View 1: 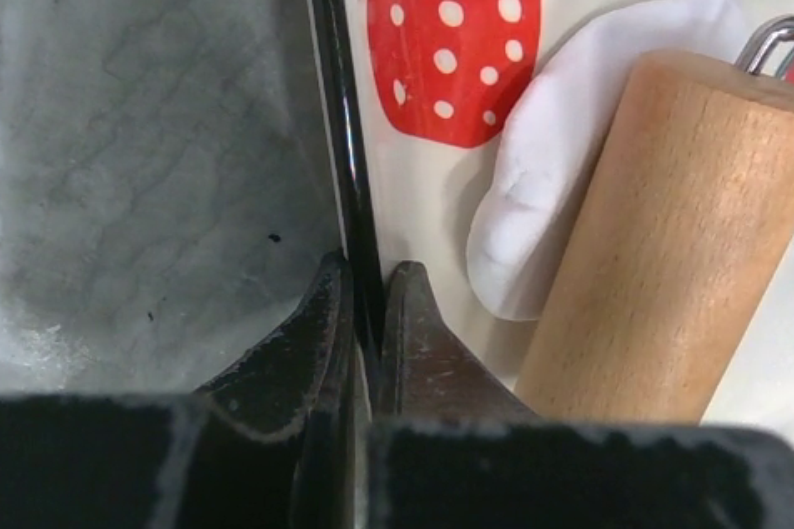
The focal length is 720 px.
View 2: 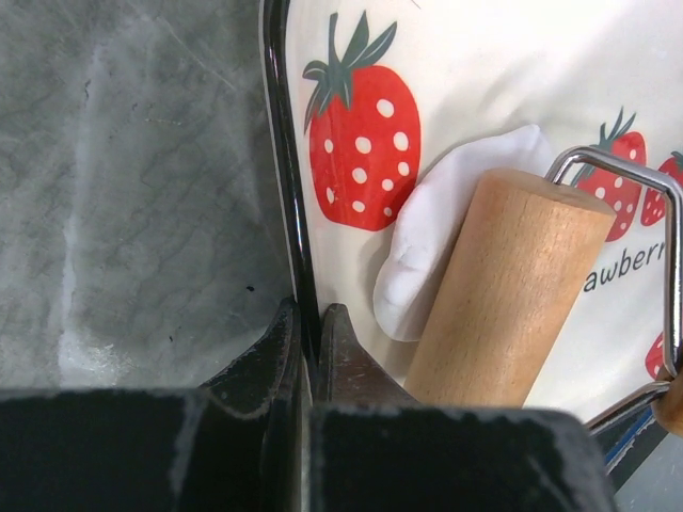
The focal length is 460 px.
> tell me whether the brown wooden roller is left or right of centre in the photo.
Right
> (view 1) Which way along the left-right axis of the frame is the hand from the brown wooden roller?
Left
